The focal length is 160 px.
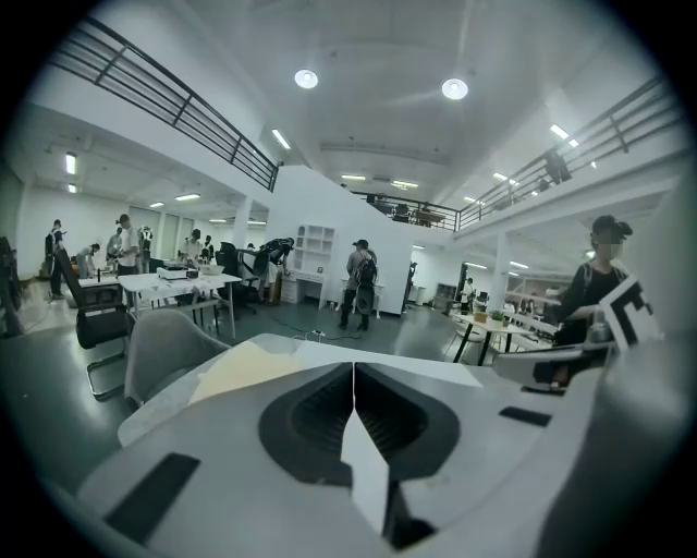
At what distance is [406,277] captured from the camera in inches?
152.70

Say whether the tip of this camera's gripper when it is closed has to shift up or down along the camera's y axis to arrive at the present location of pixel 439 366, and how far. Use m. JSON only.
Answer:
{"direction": "down", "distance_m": 0.312}

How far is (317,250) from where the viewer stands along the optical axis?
12.832 ft

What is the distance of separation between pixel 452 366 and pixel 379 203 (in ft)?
19.305

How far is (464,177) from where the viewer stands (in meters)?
4.595

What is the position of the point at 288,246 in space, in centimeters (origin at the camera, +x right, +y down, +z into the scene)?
(-130.3, -68.6, 320.9)

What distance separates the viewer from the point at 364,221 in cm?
387.3

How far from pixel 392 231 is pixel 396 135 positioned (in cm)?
404.2

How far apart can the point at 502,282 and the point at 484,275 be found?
3.761m

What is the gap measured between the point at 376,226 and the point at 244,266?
10.049ft

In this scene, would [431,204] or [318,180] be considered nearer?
[318,180]

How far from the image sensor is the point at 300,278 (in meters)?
3.594

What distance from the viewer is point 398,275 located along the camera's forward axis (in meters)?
3.894

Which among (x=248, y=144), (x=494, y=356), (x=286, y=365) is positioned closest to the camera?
(x=286, y=365)

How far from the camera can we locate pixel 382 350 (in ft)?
7.143

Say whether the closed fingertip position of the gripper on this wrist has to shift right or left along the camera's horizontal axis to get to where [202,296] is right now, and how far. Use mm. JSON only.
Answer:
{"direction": "left", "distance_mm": 1811}

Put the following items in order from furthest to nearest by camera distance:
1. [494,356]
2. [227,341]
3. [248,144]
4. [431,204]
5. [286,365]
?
[431,204] > [248,144] > [494,356] > [227,341] > [286,365]

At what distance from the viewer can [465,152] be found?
4015mm

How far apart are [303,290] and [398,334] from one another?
2446mm

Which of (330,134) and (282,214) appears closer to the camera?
(282,214)

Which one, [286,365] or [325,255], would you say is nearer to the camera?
[286,365]

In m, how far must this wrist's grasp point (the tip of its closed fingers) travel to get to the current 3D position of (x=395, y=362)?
0.602

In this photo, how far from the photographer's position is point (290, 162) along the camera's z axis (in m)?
6.200

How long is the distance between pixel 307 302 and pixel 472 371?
3675mm

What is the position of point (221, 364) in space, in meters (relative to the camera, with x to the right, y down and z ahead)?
(-0.393, 0.255, 0.389)

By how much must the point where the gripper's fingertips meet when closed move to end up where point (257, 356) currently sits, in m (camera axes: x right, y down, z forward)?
(-0.327, 0.206, 0.375)

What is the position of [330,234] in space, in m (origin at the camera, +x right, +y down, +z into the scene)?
(-0.510, -1.092, 3.850)
